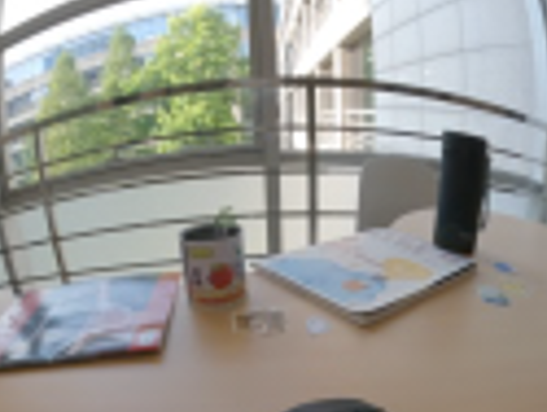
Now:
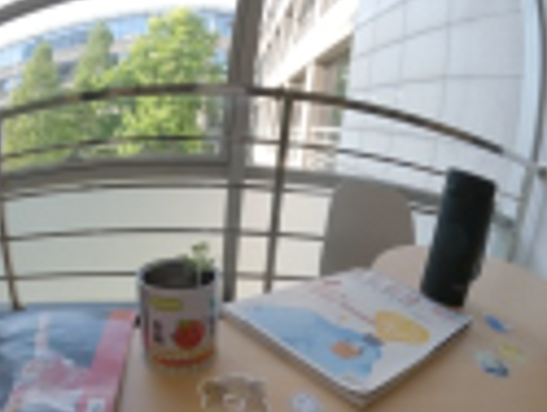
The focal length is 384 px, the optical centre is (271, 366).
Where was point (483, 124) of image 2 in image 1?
[505, 94]
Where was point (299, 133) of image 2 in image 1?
[326, 117]
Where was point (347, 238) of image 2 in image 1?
[378, 210]
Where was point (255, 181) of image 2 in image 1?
[290, 166]
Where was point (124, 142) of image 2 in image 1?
[162, 140]
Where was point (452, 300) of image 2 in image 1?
[461, 248]
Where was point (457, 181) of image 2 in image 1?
[451, 142]
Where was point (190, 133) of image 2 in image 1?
[226, 125]
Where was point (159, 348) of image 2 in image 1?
[198, 290]
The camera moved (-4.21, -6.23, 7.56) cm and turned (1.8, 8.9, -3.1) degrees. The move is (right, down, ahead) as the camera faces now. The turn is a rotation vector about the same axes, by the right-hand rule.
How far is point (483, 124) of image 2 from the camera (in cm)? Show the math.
Match in image 1: (505, 94)
Lens distortion: too large to triangulate
Estimated depth ~ 176.4 cm
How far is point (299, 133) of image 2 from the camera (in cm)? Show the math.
Match in image 1: (326, 117)
Lens distortion: too large to triangulate
Estimated depth ~ 139.5 cm
